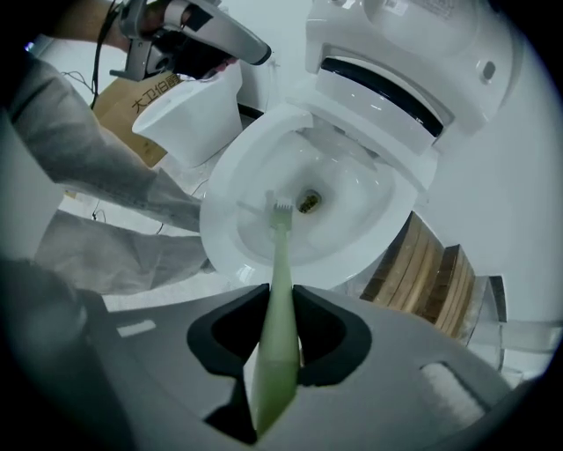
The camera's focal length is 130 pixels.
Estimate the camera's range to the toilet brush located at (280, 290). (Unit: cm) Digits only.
11
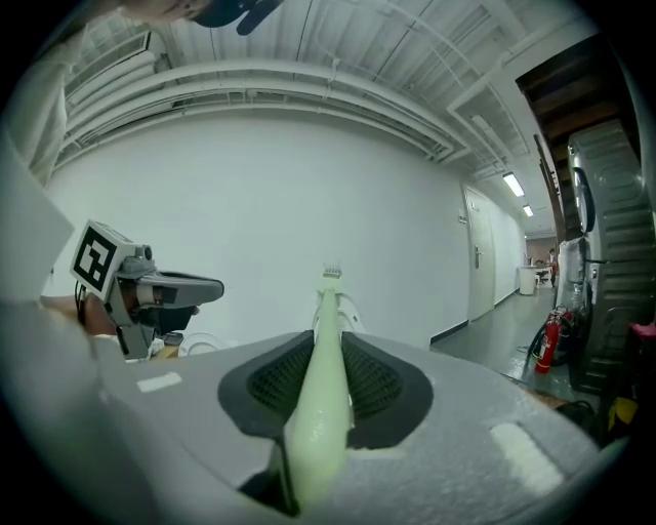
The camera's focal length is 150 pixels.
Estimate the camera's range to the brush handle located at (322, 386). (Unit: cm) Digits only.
7
